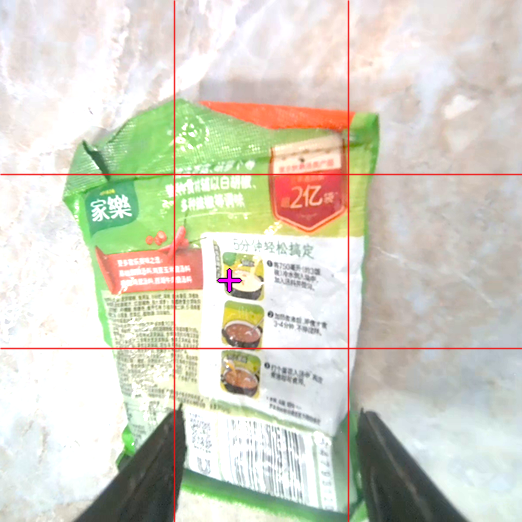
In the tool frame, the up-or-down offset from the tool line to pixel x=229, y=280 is 3.8 centimetres up.
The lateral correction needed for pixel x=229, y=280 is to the left.
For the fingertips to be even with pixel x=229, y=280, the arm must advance 2.4 centimetres.
